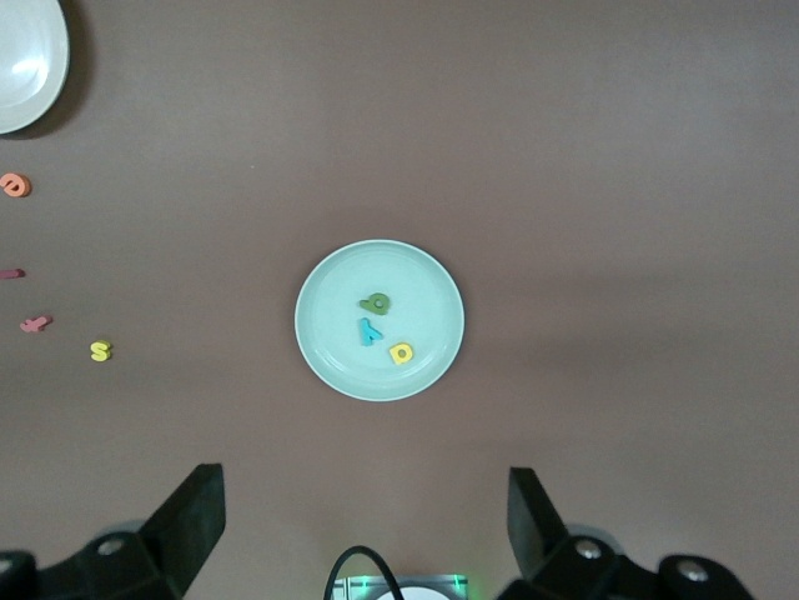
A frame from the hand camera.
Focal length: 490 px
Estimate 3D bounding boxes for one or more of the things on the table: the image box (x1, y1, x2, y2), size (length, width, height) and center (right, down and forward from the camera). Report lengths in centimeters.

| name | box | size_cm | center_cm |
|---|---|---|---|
| turquoise plate | [295, 240, 464, 401] | [19.5, 19.3, 1.6] | [-2.3, 2.7, 58.5] |

